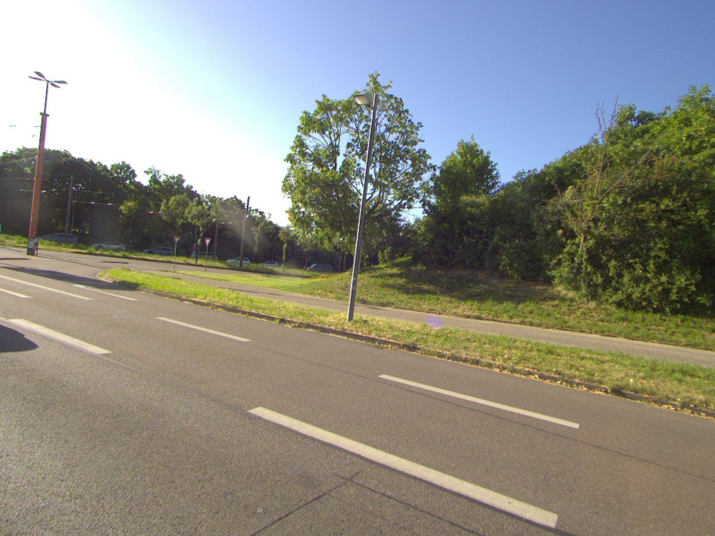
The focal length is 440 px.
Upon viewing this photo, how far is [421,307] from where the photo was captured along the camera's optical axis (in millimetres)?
18180

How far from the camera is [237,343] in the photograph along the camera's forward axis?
8.46m

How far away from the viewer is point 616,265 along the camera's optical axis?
16.7 m

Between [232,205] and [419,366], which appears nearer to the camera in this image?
[419,366]

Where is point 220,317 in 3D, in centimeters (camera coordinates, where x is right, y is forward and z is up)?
(-379, 1197, -131)

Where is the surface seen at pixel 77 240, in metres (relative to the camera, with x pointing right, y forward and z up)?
(-37.16, 57.32, 3.49)

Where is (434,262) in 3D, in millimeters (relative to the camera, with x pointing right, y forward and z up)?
(4037, 23388, 254)

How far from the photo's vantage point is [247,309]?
13228 mm

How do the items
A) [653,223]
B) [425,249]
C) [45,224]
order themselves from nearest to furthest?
[653,223]
[425,249]
[45,224]

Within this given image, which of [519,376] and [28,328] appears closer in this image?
[28,328]

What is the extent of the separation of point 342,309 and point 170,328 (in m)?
8.18

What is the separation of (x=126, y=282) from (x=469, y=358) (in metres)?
14.2

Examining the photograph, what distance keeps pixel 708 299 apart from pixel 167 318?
17.0 metres

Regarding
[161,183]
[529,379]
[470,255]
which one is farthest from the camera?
[161,183]

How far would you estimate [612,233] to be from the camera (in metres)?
16.5

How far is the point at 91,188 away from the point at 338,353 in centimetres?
7023

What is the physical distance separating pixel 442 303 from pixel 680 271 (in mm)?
8370

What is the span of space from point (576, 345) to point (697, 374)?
3.00 m

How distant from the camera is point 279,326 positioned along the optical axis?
1169cm

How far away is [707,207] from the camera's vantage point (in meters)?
16.6

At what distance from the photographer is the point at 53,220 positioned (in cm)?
6986

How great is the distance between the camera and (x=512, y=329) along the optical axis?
1414 centimetres

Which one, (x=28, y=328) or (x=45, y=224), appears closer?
(x=28, y=328)
